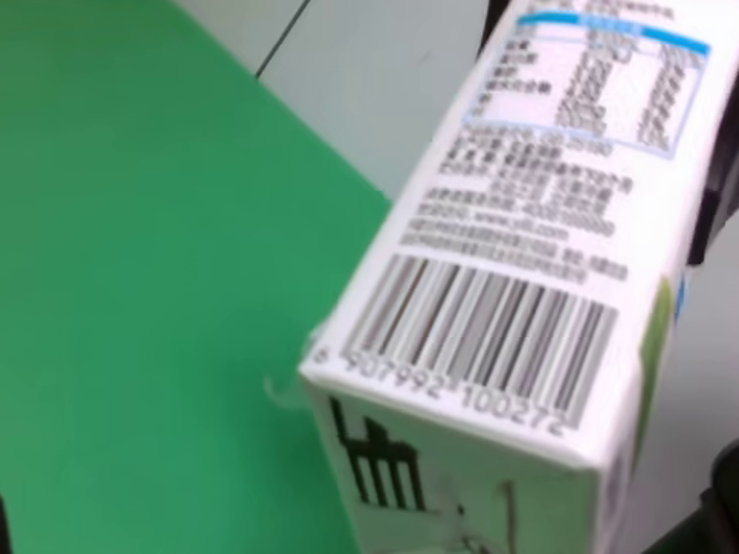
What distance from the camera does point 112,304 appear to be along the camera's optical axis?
49.1 centimetres

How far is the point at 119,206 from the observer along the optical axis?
0.556 m

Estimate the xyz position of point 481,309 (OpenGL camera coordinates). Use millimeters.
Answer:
(14, -4, -117)

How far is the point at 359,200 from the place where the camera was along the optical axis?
779mm

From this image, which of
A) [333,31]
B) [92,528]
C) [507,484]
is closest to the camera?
[507,484]

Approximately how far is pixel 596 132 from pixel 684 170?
0.013 meters

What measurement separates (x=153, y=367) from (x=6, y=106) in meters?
0.197

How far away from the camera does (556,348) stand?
11.2 centimetres

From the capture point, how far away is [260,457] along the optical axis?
0.480 m

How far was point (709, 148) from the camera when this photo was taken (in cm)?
13.4

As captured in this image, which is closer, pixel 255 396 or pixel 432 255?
pixel 432 255

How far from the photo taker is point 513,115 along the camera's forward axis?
138 mm

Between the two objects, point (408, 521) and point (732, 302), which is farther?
point (732, 302)

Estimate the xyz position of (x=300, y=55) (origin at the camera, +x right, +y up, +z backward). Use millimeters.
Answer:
(-60, 190, -805)

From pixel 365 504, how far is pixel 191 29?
713mm

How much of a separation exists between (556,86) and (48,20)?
0.592 metres

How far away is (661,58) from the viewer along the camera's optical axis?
141mm

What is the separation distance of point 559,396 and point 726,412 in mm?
574

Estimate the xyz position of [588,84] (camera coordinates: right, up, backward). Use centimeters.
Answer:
(3.2, 2.8, -13.9)

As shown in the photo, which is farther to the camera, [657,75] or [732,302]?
[732,302]

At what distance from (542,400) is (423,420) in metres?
0.014

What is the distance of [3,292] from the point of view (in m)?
0.447

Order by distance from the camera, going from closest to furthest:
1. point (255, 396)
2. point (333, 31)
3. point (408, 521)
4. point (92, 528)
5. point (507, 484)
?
point (507, 484)
point (408, 521)
point (92, 528)
point (255, 396)
point (333, 31)
